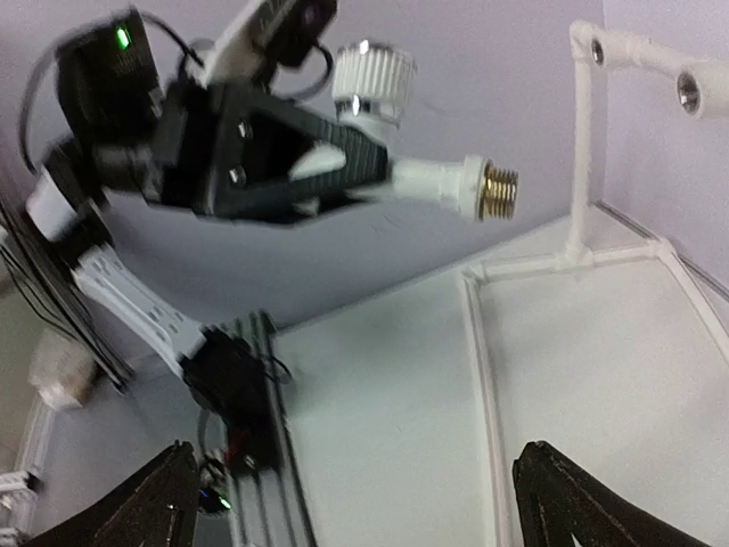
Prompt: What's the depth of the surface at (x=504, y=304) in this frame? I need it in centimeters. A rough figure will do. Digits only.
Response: 59

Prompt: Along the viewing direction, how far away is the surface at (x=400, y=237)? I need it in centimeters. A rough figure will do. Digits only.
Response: 68

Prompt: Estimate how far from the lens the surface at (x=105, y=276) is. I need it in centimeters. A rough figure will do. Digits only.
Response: 41

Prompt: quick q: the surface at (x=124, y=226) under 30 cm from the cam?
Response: No

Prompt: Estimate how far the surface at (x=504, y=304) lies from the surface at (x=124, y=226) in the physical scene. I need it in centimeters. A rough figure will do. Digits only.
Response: 60

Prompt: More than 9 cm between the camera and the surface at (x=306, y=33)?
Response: Yes

